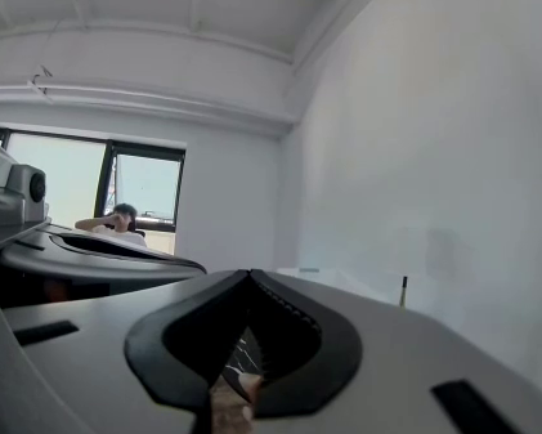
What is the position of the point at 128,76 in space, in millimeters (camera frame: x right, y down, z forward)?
(-1457, -1370, 1336)

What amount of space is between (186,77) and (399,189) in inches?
82.82

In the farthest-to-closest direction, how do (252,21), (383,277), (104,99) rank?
(252,21) > (104,99) > (383,277)

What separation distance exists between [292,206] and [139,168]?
1.732 m

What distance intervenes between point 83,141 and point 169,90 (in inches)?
54.17

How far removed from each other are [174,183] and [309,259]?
1612 millimetres

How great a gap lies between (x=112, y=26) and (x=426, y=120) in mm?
3075

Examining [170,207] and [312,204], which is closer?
[312,204]

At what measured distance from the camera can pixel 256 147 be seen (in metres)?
1.997

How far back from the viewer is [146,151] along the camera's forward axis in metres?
1.768

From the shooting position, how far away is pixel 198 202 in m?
1.827

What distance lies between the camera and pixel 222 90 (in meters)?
1.711

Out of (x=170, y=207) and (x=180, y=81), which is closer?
(x=180, y=81)

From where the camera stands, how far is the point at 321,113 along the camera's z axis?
1358 mm

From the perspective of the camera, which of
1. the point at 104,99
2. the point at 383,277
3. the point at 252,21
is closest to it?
the point at 383,277

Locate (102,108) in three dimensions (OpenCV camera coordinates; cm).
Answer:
(-171.5, -102.4, 135.0)

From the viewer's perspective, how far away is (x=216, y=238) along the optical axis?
75.49 inches

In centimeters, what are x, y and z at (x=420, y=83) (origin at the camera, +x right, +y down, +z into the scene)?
(69.9, -56.3, 63.5)

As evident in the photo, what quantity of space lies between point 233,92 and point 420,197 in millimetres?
1917

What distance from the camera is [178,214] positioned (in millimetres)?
1767

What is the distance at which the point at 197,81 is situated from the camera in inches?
63.34

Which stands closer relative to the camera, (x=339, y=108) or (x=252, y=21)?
(x=339, y=108)

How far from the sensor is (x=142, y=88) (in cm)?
111.9
